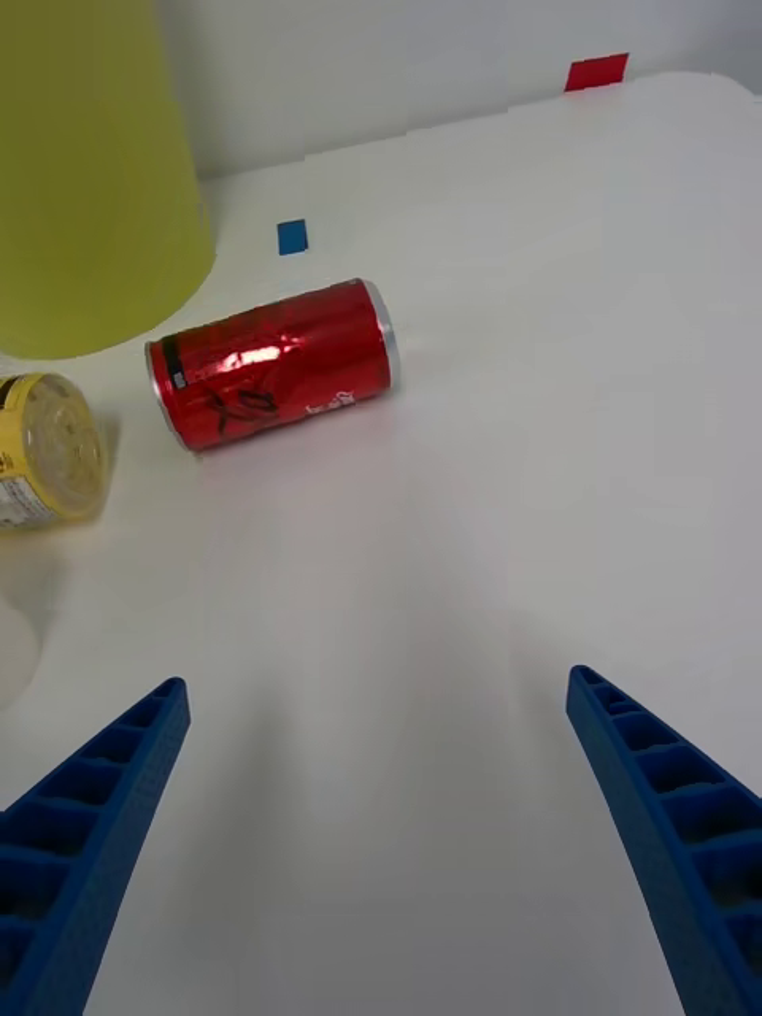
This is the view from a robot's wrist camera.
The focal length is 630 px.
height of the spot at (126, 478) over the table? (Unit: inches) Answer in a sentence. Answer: It's 0.0 inches up.
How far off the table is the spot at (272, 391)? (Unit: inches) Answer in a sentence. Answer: It's 1.3 inches up.
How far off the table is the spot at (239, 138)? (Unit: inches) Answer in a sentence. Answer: Its height is 0.8 inches.
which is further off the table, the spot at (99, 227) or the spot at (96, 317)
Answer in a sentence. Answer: The spot at (99, 227) is higher.
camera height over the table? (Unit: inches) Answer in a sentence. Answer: It's 8.5 inches up.
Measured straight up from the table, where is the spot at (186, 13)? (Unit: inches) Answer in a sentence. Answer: Its height is 3.8 inches.
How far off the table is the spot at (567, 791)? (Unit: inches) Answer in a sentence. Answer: Its height is 0.0 inches.
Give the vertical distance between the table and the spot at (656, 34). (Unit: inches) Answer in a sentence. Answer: It's 0.9 inches up.
